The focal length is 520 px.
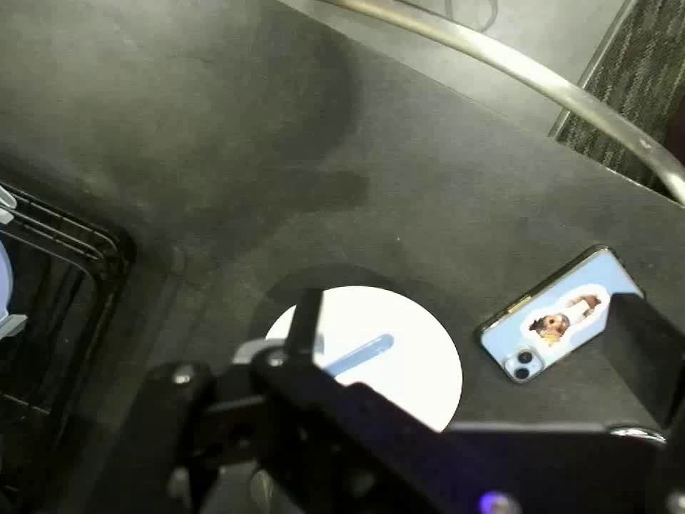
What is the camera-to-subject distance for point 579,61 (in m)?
1.188

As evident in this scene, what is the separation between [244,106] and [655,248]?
418 millimetres

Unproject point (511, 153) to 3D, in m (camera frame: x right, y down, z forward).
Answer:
(0.159, -0.097, 0.482)

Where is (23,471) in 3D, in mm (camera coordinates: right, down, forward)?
(-344, 232, 588)

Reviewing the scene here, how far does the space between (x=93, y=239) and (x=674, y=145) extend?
1.274 meters

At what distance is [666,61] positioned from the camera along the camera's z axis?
1.208 meters

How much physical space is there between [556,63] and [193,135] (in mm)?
987

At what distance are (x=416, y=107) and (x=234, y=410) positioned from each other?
1.374ft

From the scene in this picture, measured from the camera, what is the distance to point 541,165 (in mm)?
482

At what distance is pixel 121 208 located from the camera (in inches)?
21.15

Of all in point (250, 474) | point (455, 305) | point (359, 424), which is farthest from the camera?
point (250, 474)

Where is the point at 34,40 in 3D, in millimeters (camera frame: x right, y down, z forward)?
(-288, -203, 510)

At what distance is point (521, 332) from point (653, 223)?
16.3 centimetres

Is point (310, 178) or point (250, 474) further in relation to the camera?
point (250, 474)

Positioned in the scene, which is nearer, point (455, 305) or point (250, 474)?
point (455, 305)

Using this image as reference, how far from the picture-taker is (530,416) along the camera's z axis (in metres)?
0.555

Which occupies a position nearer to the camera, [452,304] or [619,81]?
[452,304]

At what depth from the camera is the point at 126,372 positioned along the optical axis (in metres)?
0.587

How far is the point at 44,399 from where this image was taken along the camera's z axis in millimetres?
587

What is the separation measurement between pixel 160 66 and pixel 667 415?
0.503 metres

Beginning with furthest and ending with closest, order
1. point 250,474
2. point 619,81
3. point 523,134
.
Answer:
1. point 619,81
2. point 250,474
3. point 523,134

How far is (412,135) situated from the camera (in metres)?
0.488

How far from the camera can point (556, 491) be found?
8.1 cm
